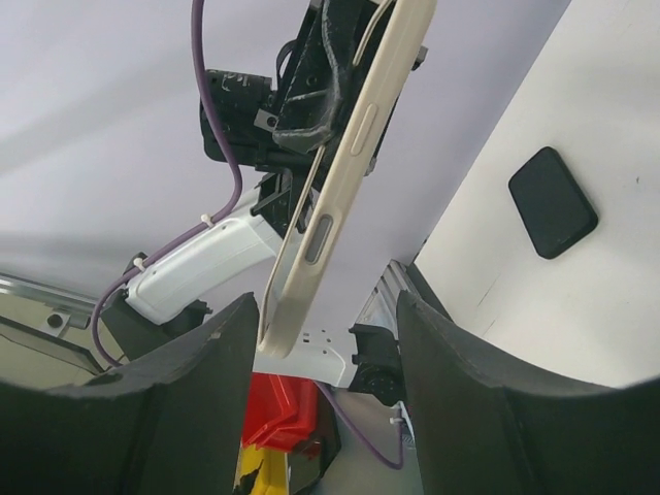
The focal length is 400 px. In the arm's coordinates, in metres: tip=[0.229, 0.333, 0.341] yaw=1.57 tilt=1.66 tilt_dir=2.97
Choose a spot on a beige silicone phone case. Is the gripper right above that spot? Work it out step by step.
Beige silicone phone case: pixel (408, 23)
Going straight down, the gripper lands at: (327, 300)
Gap right in the image ≈ 0.086 m
Gap up in the image ≈ 0.044 m
Image right, in the arm's axes = (cos(yaw), sin(yaw)) = (cos(1.57), sin(1.57)) = (0.001, 1.000)
Image up, in the arm's axes = (-sin(yaw), cos(yaw)) = (-1.000, 0.001)
Move = gap right × image right + gap up × image up = 0.086 × (0.001, 1.000) + 0.044 × (-1.000, 0.001) = (-0.044, 0.086) m
Goal = tip + move = (0.229, 0.333) + (-0.044, 0.086) = (0.185, 0.419) m
Distance to move = √((-0.044)² + 0.086²) = 0.097 m
Lined up (within 0.02 m)? 0.097 ≥ 0.02, so no
